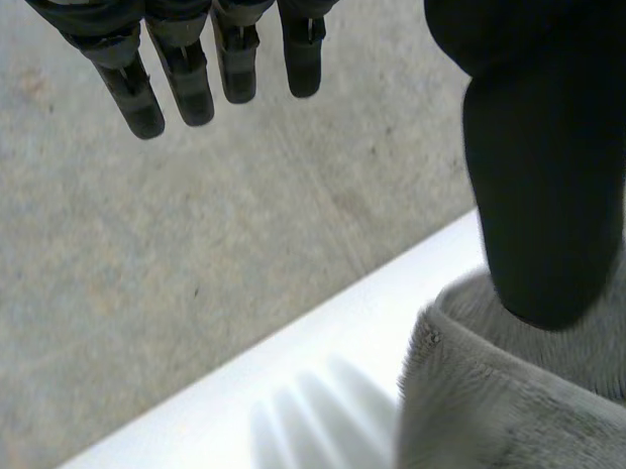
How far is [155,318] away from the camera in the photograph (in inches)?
19.54

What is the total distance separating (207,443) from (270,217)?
278mm

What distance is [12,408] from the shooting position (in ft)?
1.500

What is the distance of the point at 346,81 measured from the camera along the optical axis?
1.841ft

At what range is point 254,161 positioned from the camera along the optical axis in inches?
20.79

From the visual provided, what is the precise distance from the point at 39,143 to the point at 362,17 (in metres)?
0.454

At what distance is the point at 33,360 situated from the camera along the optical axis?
0.462m

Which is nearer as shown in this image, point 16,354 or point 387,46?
point 16,354

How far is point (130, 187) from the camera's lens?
0.488 metres

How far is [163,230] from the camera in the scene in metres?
0.498

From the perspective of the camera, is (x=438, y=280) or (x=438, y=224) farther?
(x=438, y=224)

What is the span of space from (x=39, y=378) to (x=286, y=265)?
12.69 inches

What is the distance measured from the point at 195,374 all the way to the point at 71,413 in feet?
0.486

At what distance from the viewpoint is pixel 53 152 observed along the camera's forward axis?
18.38 inches

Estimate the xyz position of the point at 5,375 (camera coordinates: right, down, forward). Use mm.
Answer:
(-356, 164, 456)

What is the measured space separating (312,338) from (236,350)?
4.75 inches

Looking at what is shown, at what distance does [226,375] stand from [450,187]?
0.418 meters

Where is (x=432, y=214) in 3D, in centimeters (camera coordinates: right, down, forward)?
(18.0, -3.0, 59.7)

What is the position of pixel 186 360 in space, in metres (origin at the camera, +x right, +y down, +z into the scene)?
(-0.162, 0.162, 0.505)

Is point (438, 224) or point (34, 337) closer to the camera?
point (34, 337)

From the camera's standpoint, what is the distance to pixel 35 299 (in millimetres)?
463
